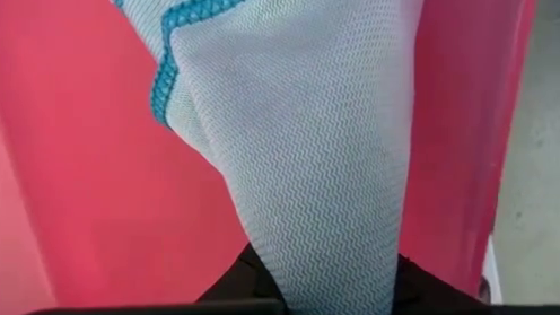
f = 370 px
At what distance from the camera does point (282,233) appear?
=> 70 millimetres
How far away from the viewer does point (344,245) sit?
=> 67 millimetres
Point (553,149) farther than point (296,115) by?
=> 57 millimetres
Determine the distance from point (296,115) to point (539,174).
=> 112 millimetres
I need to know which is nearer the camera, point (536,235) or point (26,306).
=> point (536,235)
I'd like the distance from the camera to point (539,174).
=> 135 millimetres
